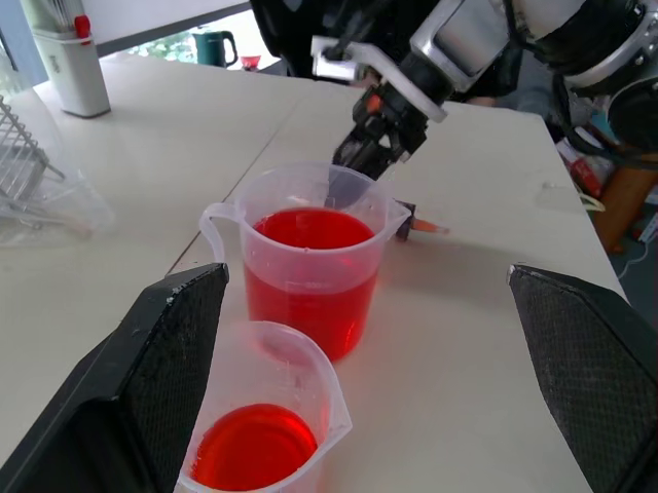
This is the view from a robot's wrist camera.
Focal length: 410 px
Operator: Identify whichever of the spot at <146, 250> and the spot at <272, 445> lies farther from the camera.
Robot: The spot at <146, 250>.
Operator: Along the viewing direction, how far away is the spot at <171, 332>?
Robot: 69 millimeters.
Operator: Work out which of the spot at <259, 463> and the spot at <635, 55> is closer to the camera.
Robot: The spot at <259, 463>.
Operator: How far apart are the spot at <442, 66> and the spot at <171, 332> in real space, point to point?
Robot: 273 millimeters.
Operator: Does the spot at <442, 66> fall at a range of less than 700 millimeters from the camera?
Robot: Yes.
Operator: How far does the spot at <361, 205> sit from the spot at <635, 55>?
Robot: 205 millimeters.
